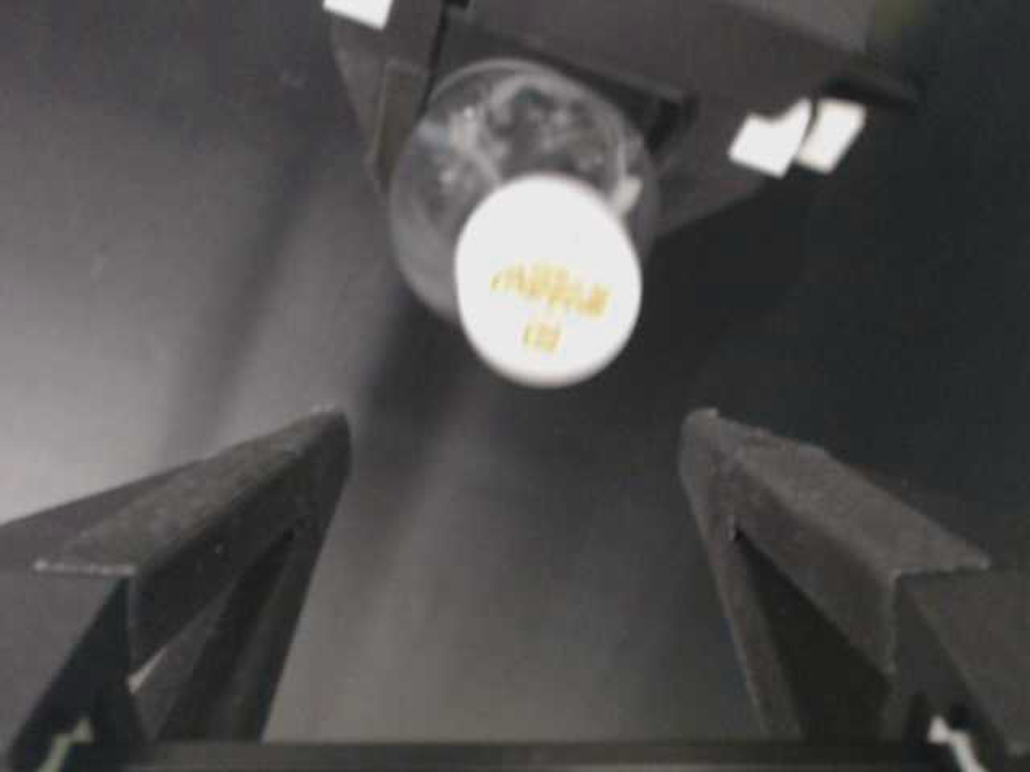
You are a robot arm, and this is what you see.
> Check whether the width of the bottle cap is under 0.01 m.
no
> How far back from the lens is the bottle cap?
0.169 m
